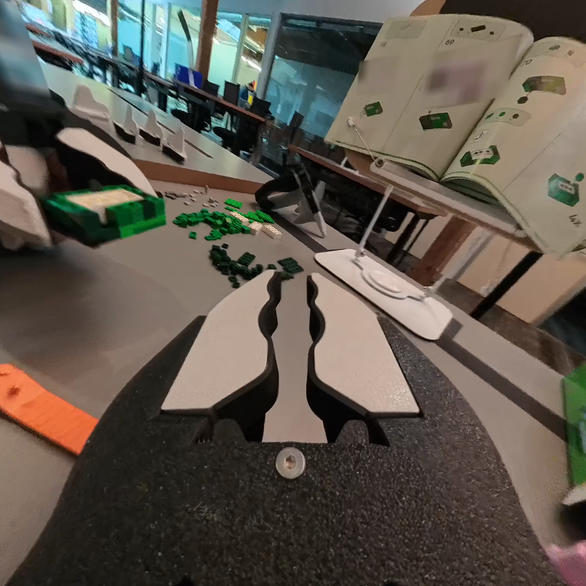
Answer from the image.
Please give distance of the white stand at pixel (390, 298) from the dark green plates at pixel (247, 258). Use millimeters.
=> ~230 mm
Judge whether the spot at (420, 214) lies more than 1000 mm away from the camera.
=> yes
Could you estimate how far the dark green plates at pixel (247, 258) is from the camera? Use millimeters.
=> ~332 mm
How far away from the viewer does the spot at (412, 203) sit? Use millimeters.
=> ~1463 mm
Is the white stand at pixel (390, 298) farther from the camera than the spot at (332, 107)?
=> no
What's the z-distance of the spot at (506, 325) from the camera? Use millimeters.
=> ~2583 mm
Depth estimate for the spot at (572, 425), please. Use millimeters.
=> ~270 mm
